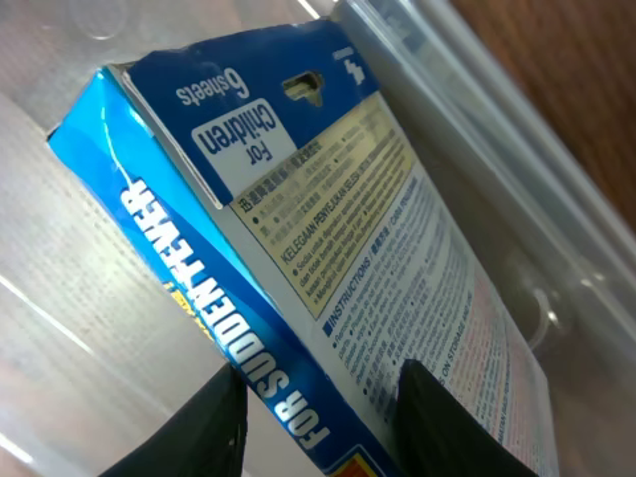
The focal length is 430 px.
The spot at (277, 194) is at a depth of 86 millimetres.
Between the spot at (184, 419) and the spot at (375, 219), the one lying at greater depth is the spot at (375, 219).
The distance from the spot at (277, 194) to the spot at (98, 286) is 148 millimetres.
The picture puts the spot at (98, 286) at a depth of 197 millimetres.
